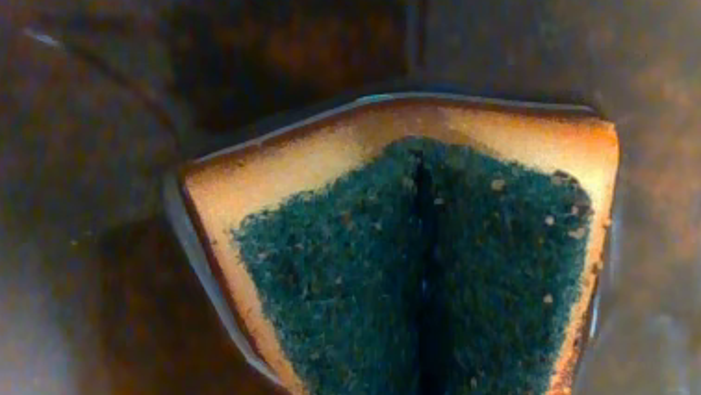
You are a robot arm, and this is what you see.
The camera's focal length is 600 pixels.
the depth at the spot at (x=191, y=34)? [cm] 8.5cm from the camera.
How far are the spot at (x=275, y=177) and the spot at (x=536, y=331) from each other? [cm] 3.8cm
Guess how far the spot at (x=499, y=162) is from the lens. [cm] About 7.4cm from the camera.
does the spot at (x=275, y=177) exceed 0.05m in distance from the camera Yes
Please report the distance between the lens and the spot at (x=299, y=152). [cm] 8.1cm.
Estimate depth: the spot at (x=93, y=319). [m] Approximately 0.092m.
